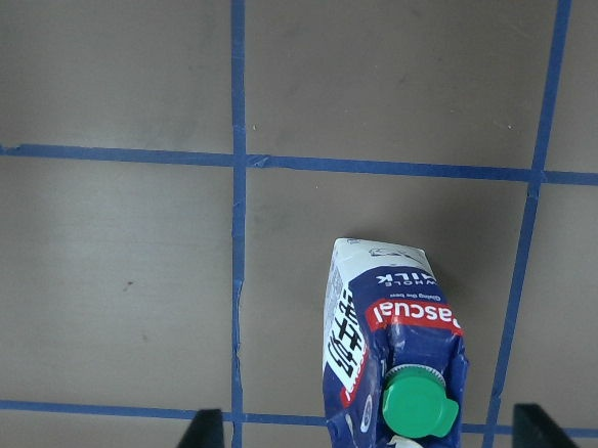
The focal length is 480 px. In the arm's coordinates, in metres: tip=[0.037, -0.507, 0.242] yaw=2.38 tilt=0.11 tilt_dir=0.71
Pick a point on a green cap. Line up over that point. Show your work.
Green cap: at (417, 409)
Spot straight below the gripper: (354, 316)
Gap right in the picture ≈ 0.027 m
Gap up in the picture ≈ -0.031 m
Picture right, in the arm's axes = (cos(yaw), sin(yaw)) = (cos(2.38), sin(2.38)) = (-0.724, 0.690)
Picture up, in the arm's axes = (-sin(yaw), cos(yaw)) = (-0.690, -0.724)
Move = gap right × picture right + gap up × picture up = 0.027 × (-0.724, 0.690) + (-0.031) × (-0.690, -0.724) = (0.002, 0.041) m
New position = tip + move = (0.037, -0.507) + (0.002, 0.041) = (0.039, -0.466) m
Distance to move = √(0.002² + 0.041²) = 0.041 m
Lined up before the move (within 0.02 m)? 0.041 ≥ 0.02, so no
